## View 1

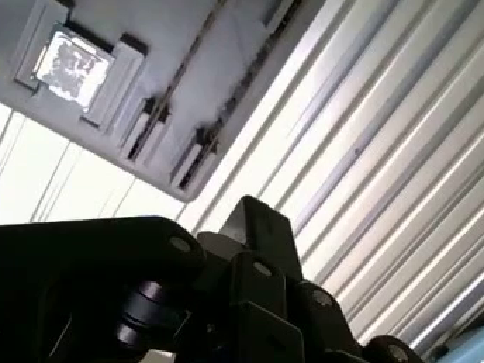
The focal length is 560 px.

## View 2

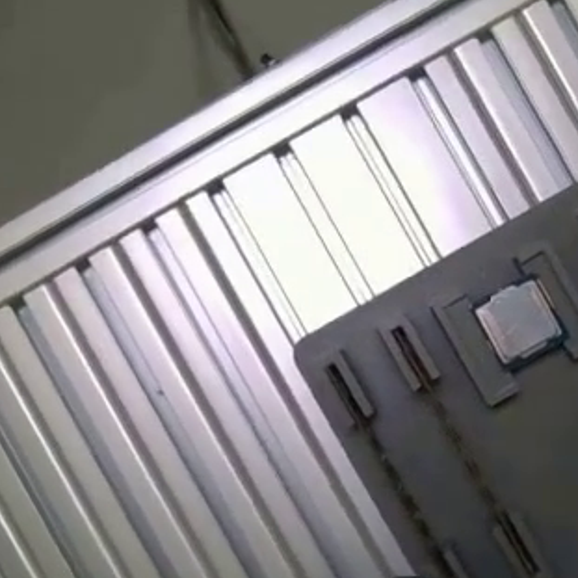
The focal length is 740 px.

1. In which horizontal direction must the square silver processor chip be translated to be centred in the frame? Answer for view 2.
left
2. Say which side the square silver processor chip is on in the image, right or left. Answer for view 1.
left
